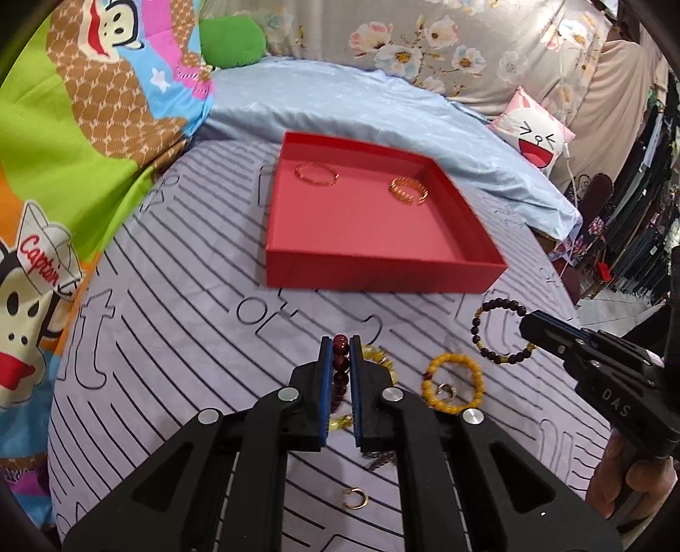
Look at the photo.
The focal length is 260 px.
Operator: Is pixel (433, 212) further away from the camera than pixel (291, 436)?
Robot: Yes
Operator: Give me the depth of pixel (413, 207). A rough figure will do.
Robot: 35 centimeters
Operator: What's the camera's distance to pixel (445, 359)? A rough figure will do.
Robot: 21 centimeters
